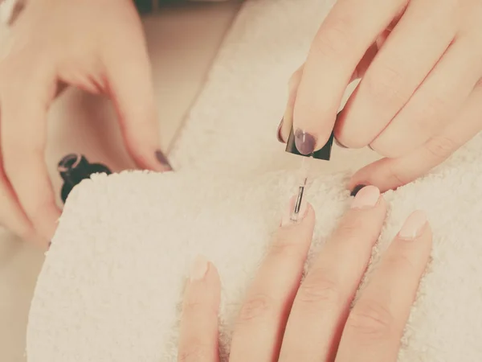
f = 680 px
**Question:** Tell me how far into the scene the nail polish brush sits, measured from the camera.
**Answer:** 0.257 metres

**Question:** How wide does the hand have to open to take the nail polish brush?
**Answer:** 0.016 metres

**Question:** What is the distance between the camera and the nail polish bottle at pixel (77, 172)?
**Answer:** 0.303 metres

